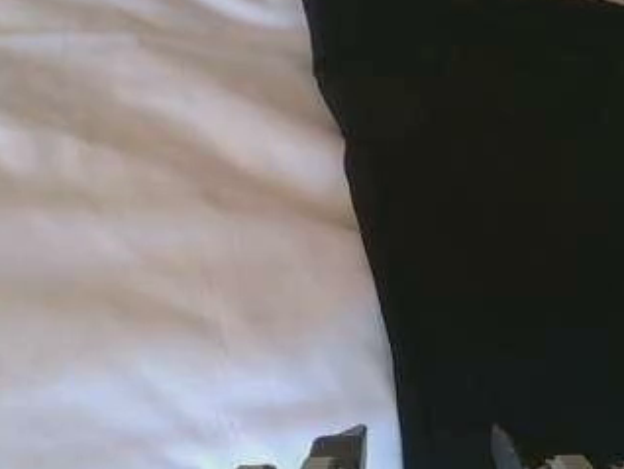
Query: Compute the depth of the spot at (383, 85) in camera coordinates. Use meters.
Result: 0.427 meters
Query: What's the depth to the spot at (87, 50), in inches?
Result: 16.4 inches
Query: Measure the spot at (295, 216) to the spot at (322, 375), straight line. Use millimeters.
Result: 83 millimeters
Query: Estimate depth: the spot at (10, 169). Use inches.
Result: 12.9 inches
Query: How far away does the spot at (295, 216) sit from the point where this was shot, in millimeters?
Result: 328 millimeters
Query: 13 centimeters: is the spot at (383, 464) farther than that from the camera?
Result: yes
